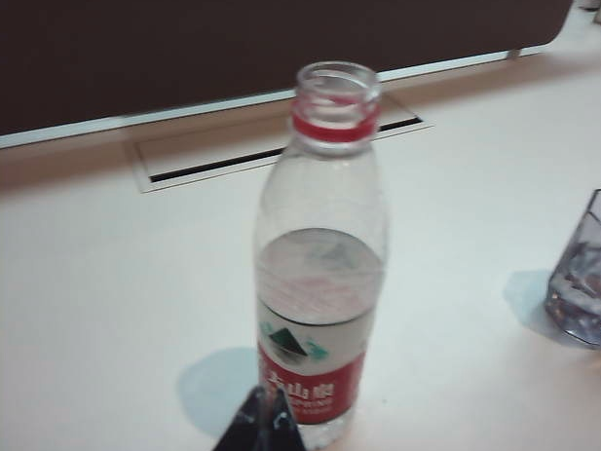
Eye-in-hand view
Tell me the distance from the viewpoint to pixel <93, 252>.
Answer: Approximately 40.4 centimetres
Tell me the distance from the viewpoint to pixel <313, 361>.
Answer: Approximately 21.1 centimetres
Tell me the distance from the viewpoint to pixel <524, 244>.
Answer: Approximately 42.3 centimetres
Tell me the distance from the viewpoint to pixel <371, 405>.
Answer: Approximately 29.5 centimetres
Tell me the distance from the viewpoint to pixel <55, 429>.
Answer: Approximately 28.2 centimetres
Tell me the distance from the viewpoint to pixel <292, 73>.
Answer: Approximately 62.5 centimetres
